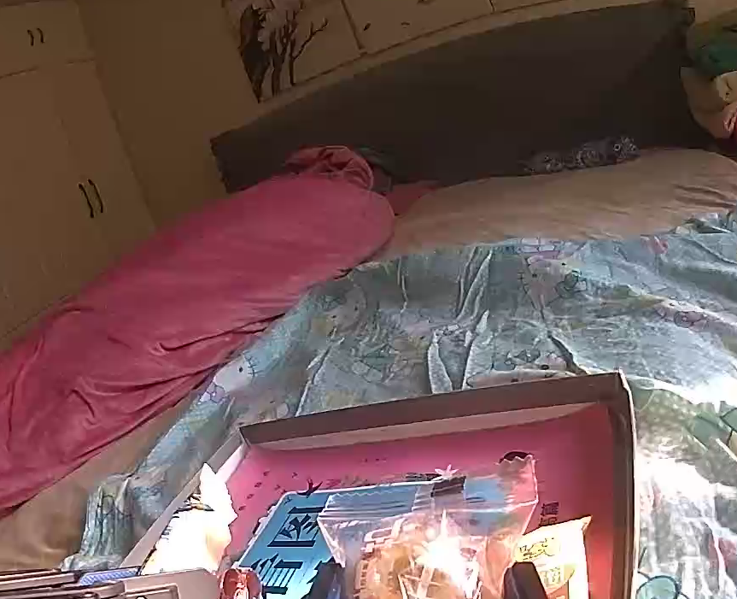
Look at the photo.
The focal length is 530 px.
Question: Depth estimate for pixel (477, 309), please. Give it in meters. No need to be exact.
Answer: Pixel (477, 309) lies at roughly 0.6 m from the camera.

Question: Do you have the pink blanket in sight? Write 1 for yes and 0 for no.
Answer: 1

